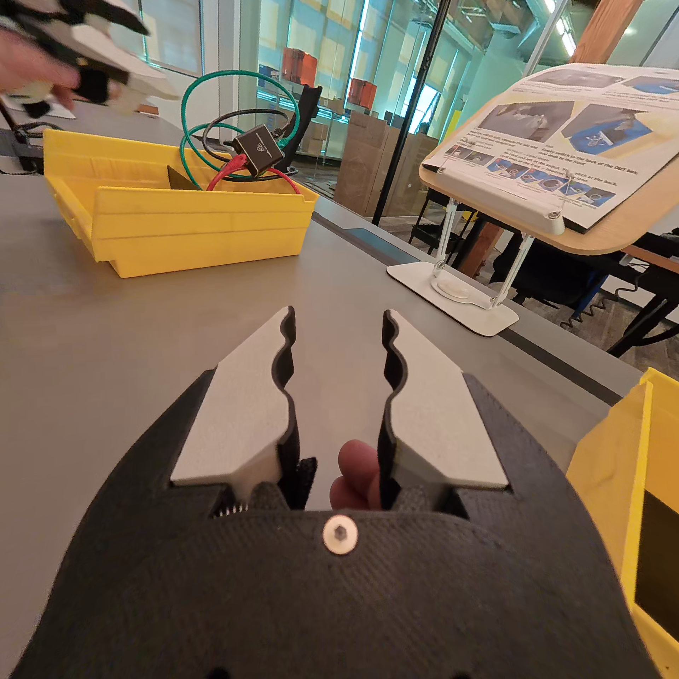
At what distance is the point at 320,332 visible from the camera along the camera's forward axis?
0.346 metres

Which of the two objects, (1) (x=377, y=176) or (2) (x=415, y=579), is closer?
(2) (x=415, y=579)

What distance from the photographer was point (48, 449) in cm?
18.1

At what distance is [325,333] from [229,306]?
0.120 metres

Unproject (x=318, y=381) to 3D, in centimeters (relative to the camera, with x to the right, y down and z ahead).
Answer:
(-2.1, 4.2, 28.4)

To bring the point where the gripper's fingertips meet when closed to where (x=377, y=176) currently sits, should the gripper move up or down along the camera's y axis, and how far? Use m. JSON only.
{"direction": "up", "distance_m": 1.820}

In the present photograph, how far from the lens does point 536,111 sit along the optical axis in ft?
1.467

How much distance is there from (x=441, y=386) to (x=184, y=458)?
0.071 m

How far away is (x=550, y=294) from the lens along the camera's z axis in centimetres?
167.1

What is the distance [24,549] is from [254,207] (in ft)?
1.225

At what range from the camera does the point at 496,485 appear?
62 millimetres

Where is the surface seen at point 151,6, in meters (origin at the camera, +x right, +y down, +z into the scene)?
(-2.291, -4.063, 3.472)

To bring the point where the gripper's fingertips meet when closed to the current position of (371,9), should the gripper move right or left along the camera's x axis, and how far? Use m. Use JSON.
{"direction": "right", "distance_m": 0.548}

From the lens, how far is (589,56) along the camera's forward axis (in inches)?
71.12

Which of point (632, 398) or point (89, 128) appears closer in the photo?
point (632, 398)

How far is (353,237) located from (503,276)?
174.0cm

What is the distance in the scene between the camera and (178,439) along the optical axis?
0.229ft

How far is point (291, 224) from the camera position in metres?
0.449

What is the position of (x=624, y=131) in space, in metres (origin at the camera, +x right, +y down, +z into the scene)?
(0.373, -0.273, 0.372)

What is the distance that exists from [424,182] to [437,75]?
461.7 centimetres

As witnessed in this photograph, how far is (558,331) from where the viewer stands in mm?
529

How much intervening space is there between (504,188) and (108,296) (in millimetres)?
519

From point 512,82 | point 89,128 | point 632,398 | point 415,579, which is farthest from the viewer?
point 512,82

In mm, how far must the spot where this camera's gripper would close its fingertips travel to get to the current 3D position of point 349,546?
115

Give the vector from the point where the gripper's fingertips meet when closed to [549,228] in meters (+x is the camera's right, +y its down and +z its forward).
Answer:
(0.261, -0.124, 0.203)

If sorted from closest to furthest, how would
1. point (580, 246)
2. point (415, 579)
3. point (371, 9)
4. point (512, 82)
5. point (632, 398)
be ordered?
point (415, 579), point (632, 398), point (580, 246), point (512, 82), point (371, 9)

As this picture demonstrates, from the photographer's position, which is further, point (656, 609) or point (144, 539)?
point (656, 609)
